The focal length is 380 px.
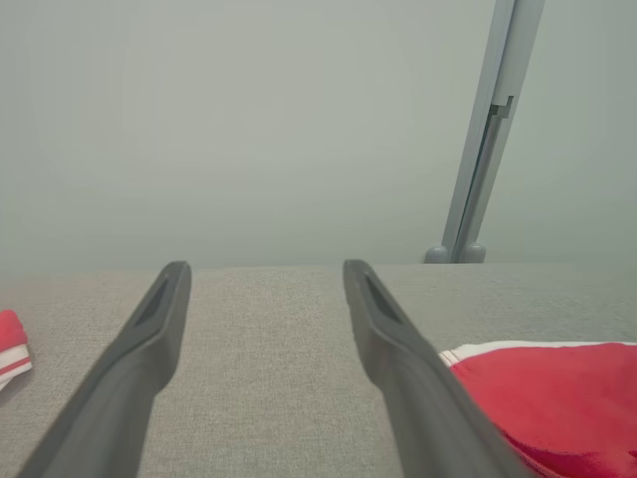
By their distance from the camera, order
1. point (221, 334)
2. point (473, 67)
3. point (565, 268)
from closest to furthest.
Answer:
point (221, 334) → point (565, 268) → point (473, 67)

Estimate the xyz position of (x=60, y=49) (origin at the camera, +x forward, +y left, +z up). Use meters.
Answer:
(0.489, 0.353, 0.262)

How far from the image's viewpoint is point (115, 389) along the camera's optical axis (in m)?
0.062

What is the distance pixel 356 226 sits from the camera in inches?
27.25

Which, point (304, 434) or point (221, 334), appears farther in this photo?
point (221, 334)

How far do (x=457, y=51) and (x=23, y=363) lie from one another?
0.642m

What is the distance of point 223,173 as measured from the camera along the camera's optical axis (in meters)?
0.608

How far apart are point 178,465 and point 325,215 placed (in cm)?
51.3

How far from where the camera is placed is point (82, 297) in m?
0.331

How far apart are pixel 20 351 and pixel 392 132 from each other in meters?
0.559

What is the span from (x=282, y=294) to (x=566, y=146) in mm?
595

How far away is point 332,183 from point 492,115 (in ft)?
0.910

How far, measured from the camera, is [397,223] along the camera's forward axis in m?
0.703

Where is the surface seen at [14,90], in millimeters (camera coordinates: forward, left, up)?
(497, 431, 213)

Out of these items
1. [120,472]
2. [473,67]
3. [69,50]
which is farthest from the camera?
[473,67]

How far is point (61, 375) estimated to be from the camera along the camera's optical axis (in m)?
0.240

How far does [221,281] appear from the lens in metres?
0.369

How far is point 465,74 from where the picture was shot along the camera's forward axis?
60.5 cm

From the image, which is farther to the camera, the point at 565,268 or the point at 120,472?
the point at 565,268

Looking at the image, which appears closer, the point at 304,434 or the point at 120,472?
the point at 120,472

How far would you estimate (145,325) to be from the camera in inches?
3.02

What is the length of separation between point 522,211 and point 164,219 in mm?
634

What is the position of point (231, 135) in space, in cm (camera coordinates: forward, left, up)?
(58.5, 13.4, 16.0)
